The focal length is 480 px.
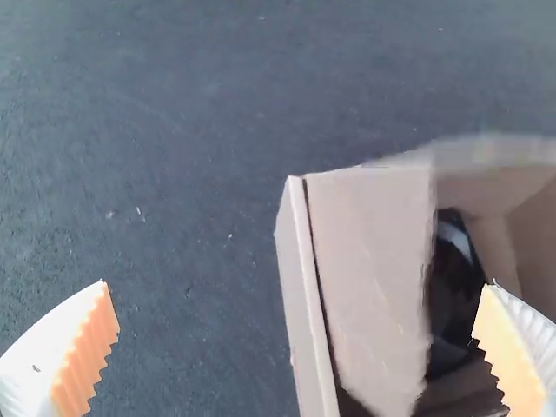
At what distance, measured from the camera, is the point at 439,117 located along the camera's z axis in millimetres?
348

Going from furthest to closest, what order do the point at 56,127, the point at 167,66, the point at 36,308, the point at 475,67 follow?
the point at 475,67 → the point at 167,66 → the point at 56,127 → the point at 36,308

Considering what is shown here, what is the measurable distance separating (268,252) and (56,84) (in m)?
0.215

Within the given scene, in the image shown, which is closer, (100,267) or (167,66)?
(100,267)

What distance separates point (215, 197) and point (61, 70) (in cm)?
17.5

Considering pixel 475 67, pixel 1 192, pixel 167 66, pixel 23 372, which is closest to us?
pixel 23 372

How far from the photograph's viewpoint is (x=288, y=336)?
0.273 meters

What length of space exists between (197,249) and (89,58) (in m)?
0.186

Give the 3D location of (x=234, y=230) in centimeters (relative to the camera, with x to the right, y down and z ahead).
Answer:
(-4.0, 0.8, 29.5)

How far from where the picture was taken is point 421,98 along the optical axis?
353 millimetres

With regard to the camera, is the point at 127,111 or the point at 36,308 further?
the point at 127,111

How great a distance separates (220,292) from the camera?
0.918 ft

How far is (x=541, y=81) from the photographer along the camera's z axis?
38.7 centimetres

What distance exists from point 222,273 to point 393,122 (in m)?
0.164

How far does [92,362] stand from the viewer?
4.24 inches

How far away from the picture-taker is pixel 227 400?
0.843 feet

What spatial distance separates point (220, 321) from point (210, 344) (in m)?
0.015

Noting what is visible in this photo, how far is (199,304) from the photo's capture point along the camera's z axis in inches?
10.85

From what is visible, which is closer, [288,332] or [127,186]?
[288,332]

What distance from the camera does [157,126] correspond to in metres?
0.315

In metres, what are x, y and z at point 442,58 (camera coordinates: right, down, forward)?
(0.122, -0.135, 0.373)

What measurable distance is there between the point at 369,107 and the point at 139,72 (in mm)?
175

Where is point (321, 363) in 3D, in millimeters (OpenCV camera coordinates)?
(9, 60, 189)
